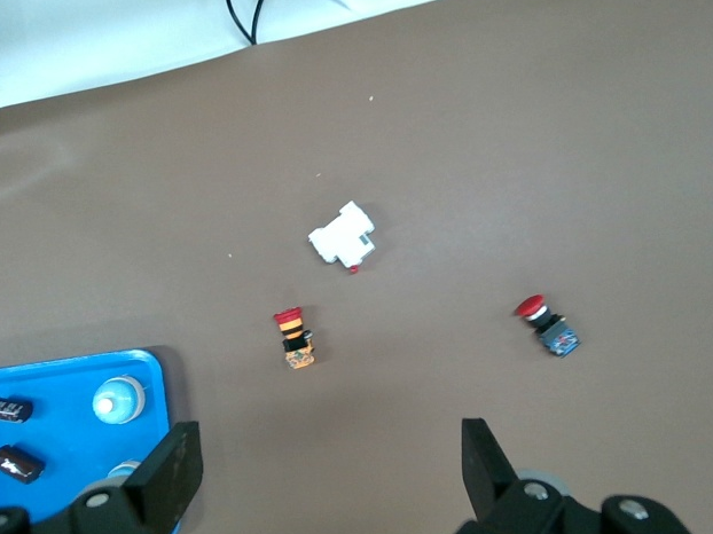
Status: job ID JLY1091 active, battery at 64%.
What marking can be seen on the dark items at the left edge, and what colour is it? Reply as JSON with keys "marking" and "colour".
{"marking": "printed markings", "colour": "white"}
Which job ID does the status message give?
The job ID is JLY1091.
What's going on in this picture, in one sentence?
A black robot gripper hovers over a plain brownish-grey surface where a white toy and two small colourful figures lie scattered near a blue tray holding a few items.
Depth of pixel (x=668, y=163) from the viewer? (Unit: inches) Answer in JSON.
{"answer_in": 22.2}
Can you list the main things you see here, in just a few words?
Blue tray, small bottles, white toy, two small figures, black gripper
